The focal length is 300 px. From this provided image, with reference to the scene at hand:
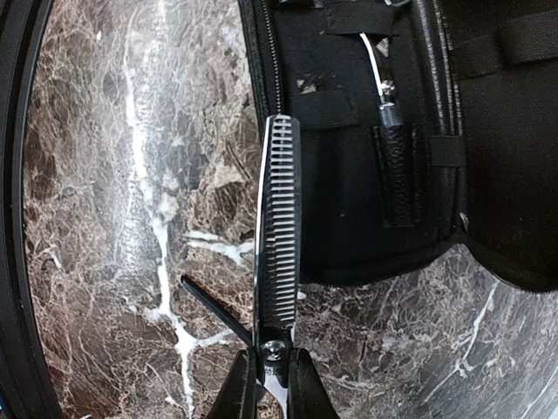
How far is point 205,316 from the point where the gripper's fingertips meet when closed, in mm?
79

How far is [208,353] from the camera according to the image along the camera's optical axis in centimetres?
16.8

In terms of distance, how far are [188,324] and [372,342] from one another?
11.9 cm

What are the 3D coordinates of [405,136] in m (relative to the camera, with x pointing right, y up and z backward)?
(0.070, 0.038, -0.142)

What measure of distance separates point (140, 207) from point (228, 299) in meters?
0.070

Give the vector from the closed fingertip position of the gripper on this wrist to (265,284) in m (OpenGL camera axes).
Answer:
(-0.002, 0.031, 0.009)

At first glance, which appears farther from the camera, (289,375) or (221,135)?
(221,135)

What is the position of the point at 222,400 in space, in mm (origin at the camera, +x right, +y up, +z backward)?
(-12, -46, -62)

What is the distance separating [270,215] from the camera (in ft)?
0.268

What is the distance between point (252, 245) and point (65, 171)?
11.3 centimetres

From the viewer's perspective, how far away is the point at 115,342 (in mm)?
162

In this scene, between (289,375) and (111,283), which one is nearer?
(289,375)

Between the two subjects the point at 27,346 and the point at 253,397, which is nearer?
the point at 253,397

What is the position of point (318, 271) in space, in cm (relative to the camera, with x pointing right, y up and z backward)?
(2.5, -3.3, -15.5)

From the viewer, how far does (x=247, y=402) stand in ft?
0.204

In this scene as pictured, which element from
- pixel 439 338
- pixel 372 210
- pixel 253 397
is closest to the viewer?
pixel 253 397

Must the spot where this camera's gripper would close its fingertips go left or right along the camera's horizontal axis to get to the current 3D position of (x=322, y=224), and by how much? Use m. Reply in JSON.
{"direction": "right", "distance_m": 0.026}

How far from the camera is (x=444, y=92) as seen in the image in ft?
0.445

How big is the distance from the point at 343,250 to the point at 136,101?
133 mm

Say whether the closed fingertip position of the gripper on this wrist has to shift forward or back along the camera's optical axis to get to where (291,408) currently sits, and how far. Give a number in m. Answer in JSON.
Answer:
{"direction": "back", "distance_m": 0.033}

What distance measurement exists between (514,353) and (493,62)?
274 millimetres

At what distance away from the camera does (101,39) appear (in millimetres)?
126

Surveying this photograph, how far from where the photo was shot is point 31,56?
0.121 m

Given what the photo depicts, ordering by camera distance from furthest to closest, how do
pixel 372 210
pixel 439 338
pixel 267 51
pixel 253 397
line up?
pixel 439 338
pixel 372 210
pixel 267 51
pixel 253 397

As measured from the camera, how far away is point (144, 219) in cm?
14.8

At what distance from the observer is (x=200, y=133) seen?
5.60 inches

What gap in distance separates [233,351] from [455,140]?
17.9 cm
